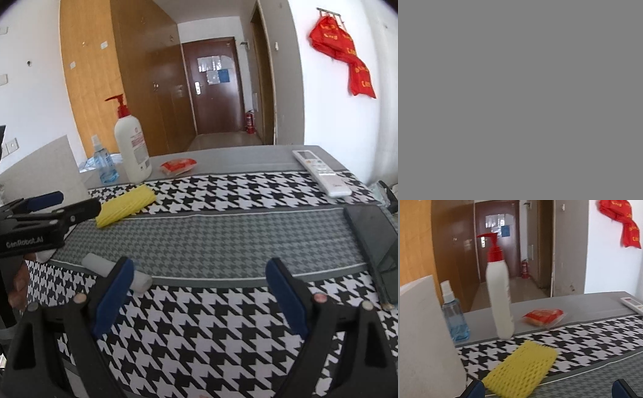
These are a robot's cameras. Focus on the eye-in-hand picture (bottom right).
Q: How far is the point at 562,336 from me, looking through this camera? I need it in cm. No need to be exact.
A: 28 centimetres
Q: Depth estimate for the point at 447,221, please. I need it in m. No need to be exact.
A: 1.42 metres
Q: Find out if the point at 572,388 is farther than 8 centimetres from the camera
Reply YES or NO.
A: YES
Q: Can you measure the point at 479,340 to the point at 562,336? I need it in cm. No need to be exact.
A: 17 centimetres
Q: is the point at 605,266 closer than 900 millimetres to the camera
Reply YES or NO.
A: NO
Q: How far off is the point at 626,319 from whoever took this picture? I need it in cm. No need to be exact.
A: 32 centimetres
